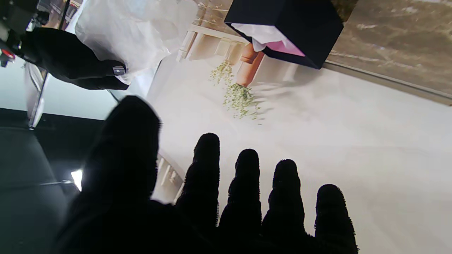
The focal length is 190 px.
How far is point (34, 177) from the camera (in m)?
2.639
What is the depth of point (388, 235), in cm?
43.3
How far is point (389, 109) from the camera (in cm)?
47.3
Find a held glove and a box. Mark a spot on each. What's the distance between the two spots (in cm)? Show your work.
Held glove: pixel (137, 32), depth ≈ 26.4 cm
Box: pixel (286, 32), depth ≈ 24.4 cm
Gap across the image ≈ 19.8 cm
Depth gap = 26.4 - 24.4 = 2.0 cm
Straight-line distance = sqrt(gap across the image^2 + depth gap^2) = sqrt(19.8^2 + 2.0^2) = 19.9 cm
